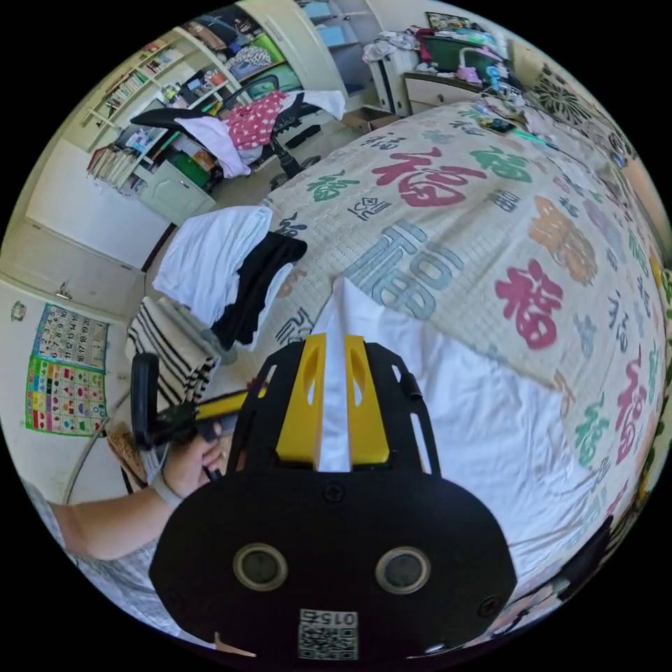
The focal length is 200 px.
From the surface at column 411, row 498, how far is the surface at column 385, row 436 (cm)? It's about 2.5 centimetres.
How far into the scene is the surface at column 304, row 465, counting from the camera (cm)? Its depth is about 5.8 centimetres.
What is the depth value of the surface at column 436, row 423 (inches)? 7.6 inches from the camera.
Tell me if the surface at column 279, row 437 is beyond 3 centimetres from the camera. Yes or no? Yes
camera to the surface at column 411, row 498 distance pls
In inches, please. Looks like 1.7 inches.
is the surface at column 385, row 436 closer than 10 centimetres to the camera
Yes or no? Yes
